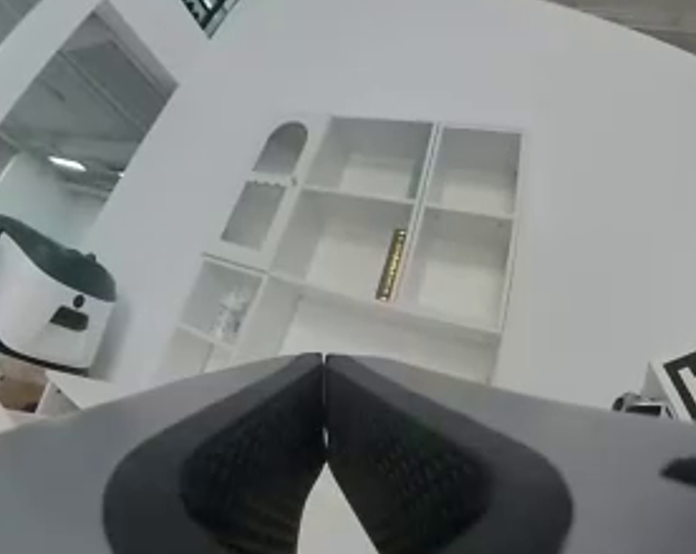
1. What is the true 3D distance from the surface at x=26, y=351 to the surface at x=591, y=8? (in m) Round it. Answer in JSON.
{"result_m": 6.71}
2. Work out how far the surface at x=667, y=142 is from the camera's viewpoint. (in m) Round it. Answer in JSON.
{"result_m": 1.16}
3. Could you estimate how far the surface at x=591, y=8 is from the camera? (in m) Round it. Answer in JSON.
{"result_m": 3.99}
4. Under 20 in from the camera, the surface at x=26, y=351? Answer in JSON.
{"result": false}
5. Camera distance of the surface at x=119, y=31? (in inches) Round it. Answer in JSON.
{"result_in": 71}
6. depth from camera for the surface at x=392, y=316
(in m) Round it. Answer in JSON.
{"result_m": 1.17}
